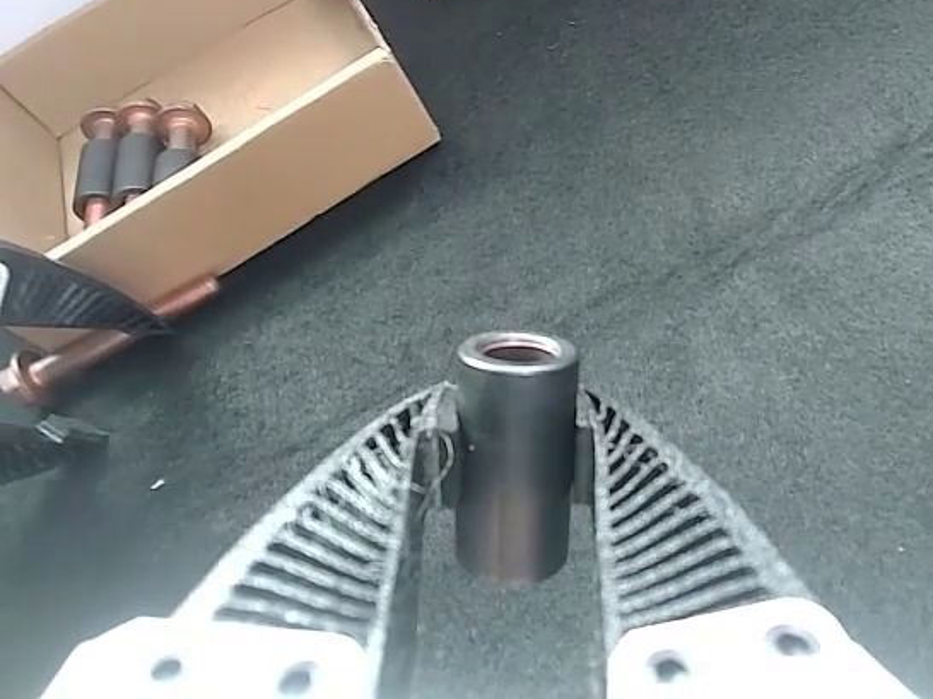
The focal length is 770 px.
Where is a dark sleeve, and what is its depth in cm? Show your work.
Location: (513, 462)
Edges: (456, 451), (575, 463)
Apparent span = √((575 - 456)² + (463 - 451)²) = 120 px
Real span ≈ 1.9 cm
Depth = focal length × real span / apparent span = 770 × 1.9 / 120 = 12.2 cm
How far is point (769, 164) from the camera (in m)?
0.238
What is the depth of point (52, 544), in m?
0.247
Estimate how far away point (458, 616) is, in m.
0.195
